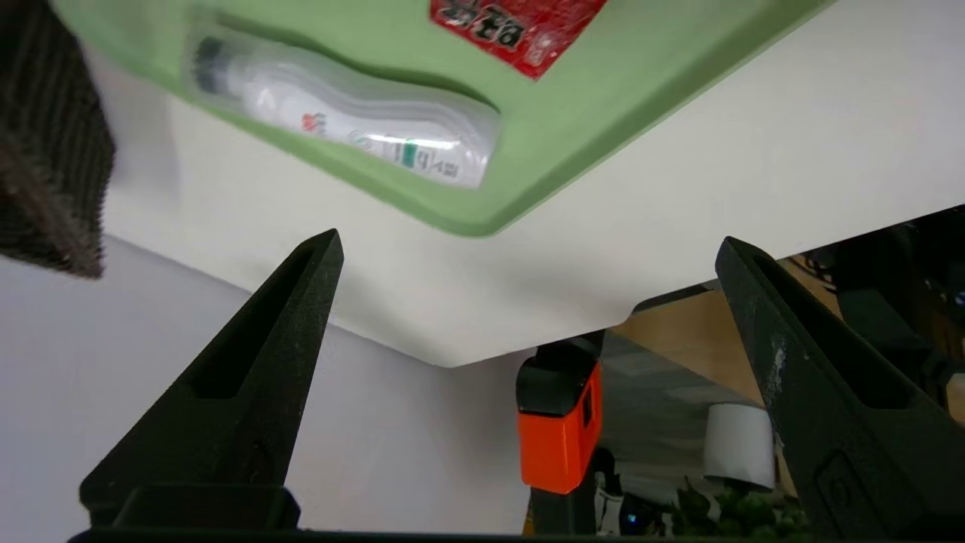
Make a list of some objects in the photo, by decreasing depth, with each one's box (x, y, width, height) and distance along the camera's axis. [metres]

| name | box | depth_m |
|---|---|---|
| white cylindrical container | [703, 403, 72, 87] | 3.050 |
| clear plastic bottle | [185, 26, 314, 163] | 0.226 |
| green tray | [56, 0, 776, 236] | 0.202 |

